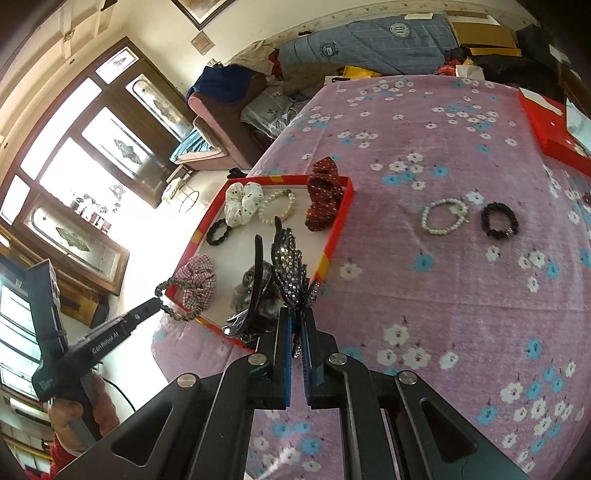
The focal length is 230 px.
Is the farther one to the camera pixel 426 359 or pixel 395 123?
pixel 395 123

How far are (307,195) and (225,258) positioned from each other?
169 millimetres

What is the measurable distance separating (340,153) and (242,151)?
165.8 cm

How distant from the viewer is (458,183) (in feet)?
0.796

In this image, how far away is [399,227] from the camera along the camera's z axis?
0.262 m

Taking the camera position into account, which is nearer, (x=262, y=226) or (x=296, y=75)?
(x=262, y=226)

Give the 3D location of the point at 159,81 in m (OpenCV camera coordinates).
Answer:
(-2.050, -2.700, 2.289)

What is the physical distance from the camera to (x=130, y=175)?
2.615 m

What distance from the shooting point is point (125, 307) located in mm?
2203

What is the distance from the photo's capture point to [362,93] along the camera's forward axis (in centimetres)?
46.1

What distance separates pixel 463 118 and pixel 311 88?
1441 mm

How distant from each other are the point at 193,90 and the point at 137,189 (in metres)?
2.175

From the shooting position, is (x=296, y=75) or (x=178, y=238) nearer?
(x=296, y=75)

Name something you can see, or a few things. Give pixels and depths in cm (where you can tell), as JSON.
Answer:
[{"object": "black bead bracelet", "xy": [499, 220]}, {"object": "leopard-print hair tie", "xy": [177, 299]}, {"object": "shallow red-rimmed tray", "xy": [334, 236], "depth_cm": 28.1}, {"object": "pearl bracelet", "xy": [443, 217]}]

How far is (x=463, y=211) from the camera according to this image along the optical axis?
8.81 inches

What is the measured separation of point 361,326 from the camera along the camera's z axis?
23.0 centimetres

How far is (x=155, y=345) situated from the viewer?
366 millimetres

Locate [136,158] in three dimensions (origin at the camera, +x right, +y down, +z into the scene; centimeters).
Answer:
(-232.5, -144.2, 258.3)
